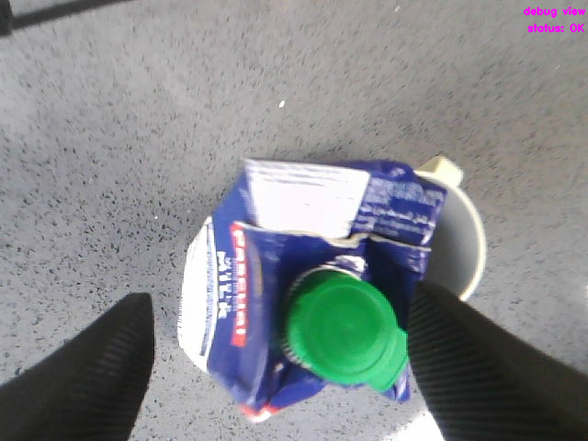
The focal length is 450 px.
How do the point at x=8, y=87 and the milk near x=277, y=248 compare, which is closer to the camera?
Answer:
milk near x=277, y=248
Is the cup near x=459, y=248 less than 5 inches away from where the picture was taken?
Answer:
No.
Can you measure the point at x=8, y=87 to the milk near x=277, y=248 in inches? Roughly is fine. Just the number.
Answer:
11
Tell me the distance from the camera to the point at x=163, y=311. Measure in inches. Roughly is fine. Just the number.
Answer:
12
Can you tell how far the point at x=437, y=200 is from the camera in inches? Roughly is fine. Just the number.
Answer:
6
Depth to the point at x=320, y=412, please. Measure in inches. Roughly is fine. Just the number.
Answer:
13
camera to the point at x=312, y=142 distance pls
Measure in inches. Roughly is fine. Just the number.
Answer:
15
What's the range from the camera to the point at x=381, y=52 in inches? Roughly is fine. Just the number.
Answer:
16
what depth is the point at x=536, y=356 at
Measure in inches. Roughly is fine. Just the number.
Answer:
3
